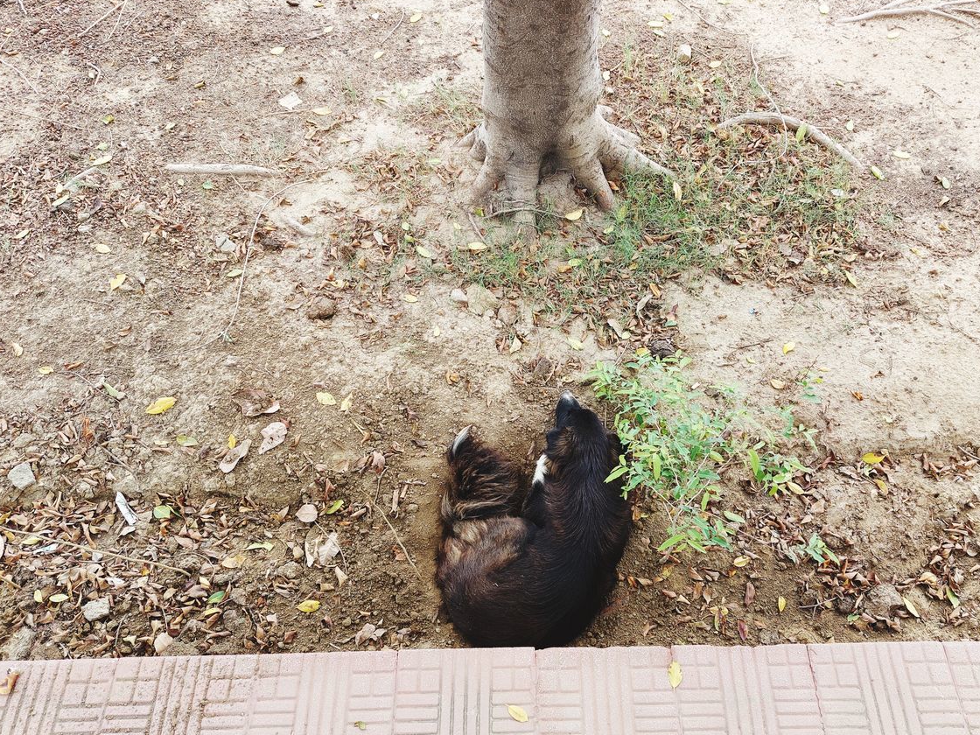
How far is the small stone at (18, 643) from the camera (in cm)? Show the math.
Endpoints: (30, 627), (4, 659)
Actual size ≈ 18.4 cm
Size in pixels = sqrt((30 - 4)^2 + (659 - 627)^2) = 41 px
Focal length ≈ 680 px
Depth = focal length * actual size / size in pixels = 680 * 18.4 / 41 = 305.2 cm
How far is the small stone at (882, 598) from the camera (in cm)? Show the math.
Endpoints: (866, 609), (897, 591)
Actual size ≈ 17.2 cm
Size in pixels = sqrt((897 - 866)^2 + (609 - 591)^2) = 36 px
Depth = focal length * actual size / size in pixels = 680 * 17.2 / 36 = 324.9 cm
